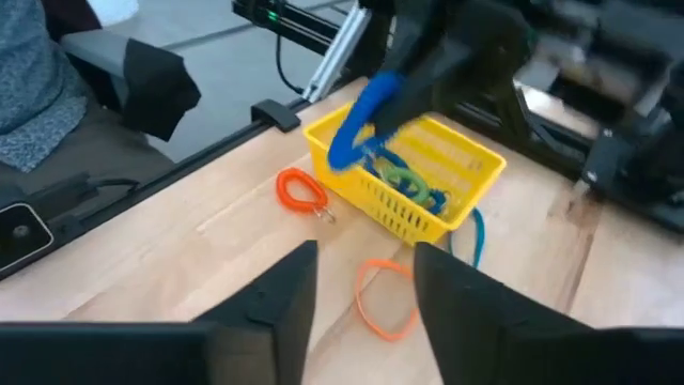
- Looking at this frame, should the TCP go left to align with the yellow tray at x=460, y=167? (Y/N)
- N
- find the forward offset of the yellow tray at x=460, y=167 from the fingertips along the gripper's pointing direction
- 22.6 centimetres along the approach axis.
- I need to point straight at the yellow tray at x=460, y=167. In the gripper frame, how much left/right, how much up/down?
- You'd move 10.5 centimetres right and 3.7 centimetres down.
